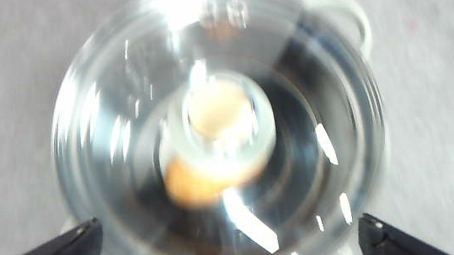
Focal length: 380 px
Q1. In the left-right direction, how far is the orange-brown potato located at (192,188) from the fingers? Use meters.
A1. Left by 0.031 m

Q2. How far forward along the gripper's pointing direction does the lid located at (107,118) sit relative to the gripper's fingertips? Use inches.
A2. 7.4 in

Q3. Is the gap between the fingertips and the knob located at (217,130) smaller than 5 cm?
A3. No

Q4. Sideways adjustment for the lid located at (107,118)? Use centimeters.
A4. Left by 10.2 cm

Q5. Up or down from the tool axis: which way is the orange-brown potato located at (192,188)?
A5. Down

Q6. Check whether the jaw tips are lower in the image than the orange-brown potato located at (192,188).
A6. Yes

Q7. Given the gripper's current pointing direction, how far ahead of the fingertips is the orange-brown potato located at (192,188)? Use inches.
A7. 6.3 in

